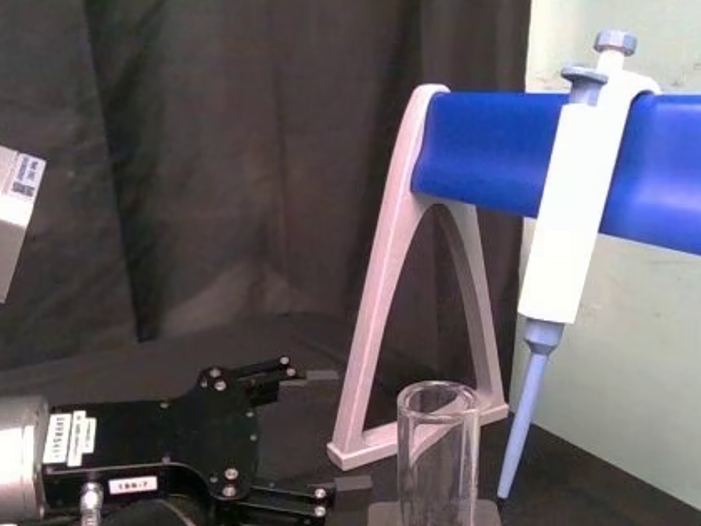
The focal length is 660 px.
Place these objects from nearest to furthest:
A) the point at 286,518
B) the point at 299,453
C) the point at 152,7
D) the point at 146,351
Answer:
1. the point at 286,518
2. the point at 299,453
3. the point at 152,7
4. the point at 146,351

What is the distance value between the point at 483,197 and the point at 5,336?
1.719 feet

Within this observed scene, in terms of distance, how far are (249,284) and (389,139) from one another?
0.798 ft

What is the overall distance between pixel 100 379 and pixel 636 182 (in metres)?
0.53

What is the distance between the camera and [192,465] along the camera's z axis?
30.2cm

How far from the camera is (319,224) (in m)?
0.81

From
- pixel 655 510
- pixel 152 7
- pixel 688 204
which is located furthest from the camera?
pixel 152 7

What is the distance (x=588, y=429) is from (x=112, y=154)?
2.251 feet

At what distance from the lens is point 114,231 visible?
0.70 m

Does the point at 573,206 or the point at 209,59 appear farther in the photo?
the point at 209,59

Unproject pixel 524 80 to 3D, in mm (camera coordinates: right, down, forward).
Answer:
(219, -228, 832)

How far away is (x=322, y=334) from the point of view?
75.2 cm

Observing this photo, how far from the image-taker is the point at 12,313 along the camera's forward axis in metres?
0.67

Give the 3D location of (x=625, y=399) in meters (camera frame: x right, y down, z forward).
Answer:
(0.352, 0.175, 0.815)

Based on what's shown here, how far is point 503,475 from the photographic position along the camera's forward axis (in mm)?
338

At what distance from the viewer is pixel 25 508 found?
287 millimetres

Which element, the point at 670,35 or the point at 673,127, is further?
the point at 670,35

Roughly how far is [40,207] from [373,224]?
0.37m

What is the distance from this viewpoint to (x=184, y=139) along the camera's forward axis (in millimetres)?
718

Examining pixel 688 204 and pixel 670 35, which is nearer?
pixel 688 204

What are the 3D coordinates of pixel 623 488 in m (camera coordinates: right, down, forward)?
(0.198, 0.163, 0.455)

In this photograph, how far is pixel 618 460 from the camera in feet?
2.75

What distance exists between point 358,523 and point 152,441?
17.4 centimetres
